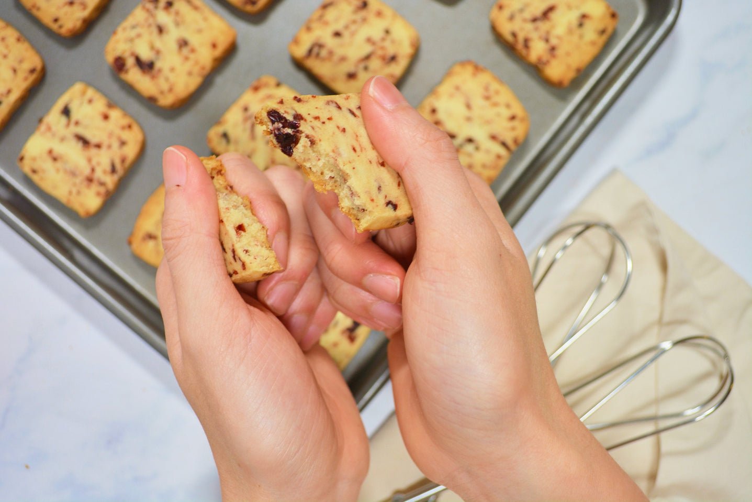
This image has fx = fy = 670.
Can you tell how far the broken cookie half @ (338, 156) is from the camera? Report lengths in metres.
about 0.191 m
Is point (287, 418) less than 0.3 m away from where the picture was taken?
yes
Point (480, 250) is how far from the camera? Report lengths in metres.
about 0.198 m
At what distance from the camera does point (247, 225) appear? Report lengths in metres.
about 0.211 m
